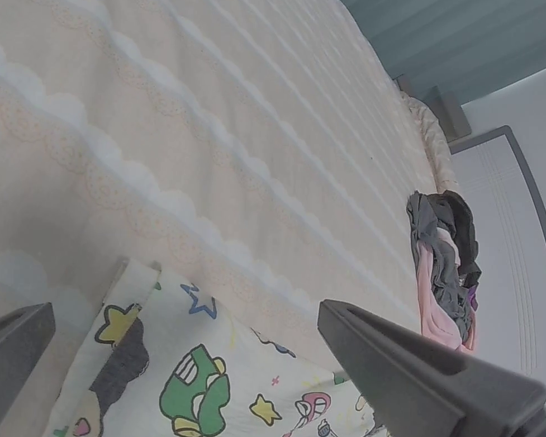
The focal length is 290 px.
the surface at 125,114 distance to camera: 14.6 cm.
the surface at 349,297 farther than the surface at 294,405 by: 12.1 cm.
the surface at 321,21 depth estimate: 57.5 cm.
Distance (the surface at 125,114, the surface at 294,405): 23.5 cm.
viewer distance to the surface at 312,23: 51.3 cm.
